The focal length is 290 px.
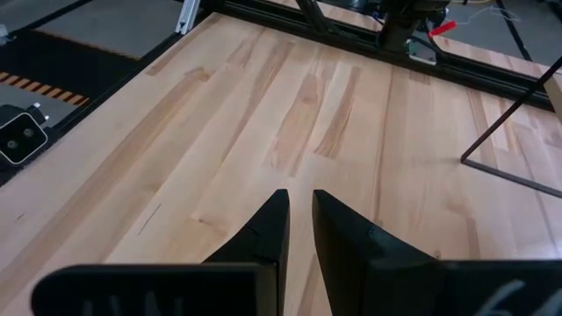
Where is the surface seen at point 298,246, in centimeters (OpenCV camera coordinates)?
(1.9, 8.9, 29.1)

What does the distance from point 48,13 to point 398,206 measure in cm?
296.0

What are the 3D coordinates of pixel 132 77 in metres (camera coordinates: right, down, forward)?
(-0.218, -0.119, 0.425)

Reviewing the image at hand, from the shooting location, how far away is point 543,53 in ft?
8.739

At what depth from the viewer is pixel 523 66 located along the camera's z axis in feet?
1.973

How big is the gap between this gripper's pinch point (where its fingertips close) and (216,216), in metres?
0.210

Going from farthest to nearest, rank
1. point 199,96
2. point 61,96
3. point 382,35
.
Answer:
point 61,96 > point 382,35 > point 199,96

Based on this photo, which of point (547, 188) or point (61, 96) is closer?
point (547, 188)

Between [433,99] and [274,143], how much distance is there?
0.999ft

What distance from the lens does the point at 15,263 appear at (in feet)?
0.810

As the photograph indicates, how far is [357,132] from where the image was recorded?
16.23 inches

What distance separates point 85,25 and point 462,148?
2.648 metres

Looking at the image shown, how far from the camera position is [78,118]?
0.359 metres

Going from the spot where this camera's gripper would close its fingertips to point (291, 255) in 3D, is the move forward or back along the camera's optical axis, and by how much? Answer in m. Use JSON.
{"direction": "forward", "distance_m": 0.175}

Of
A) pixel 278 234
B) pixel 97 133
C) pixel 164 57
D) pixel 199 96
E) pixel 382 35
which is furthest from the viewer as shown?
pixel 382 35

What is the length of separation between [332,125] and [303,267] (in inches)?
8.40

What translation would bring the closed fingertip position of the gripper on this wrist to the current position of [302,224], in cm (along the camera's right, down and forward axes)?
(1.5, 5.2, 19.9)

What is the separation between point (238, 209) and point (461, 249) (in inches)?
9.77

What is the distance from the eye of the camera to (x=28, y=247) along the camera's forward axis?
0.842 ft

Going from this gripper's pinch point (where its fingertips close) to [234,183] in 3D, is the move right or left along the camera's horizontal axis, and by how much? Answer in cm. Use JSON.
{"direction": "left", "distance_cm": 6.1}

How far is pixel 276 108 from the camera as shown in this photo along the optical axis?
1.391 ft

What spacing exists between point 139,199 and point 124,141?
0.288 ft

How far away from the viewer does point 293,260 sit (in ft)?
0.924

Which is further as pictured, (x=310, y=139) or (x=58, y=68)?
(x=58, y=68)

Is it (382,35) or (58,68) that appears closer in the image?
(382,35)

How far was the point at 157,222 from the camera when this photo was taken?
0.945 feet

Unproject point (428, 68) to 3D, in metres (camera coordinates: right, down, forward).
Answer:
(0.279, -0.166, 0.533)
